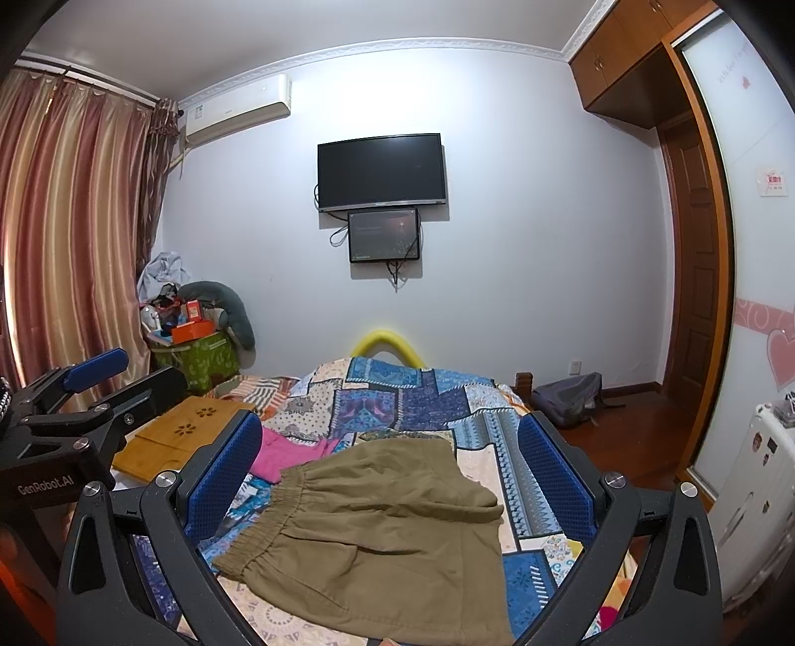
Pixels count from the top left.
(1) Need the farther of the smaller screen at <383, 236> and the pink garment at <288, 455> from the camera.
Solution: That would be the smaller screen.
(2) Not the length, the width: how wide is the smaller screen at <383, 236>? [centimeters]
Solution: Best guess: 40.9 cm.
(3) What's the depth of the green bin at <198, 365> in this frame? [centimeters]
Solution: Somewhere near 147.3 cm.
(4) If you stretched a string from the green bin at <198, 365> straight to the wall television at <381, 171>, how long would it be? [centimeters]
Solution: My estimate is 148.8 cm.
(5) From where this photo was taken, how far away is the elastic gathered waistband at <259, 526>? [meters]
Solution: 0.341 m.
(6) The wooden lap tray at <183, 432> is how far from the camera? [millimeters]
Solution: Somewhere near 775 mm.
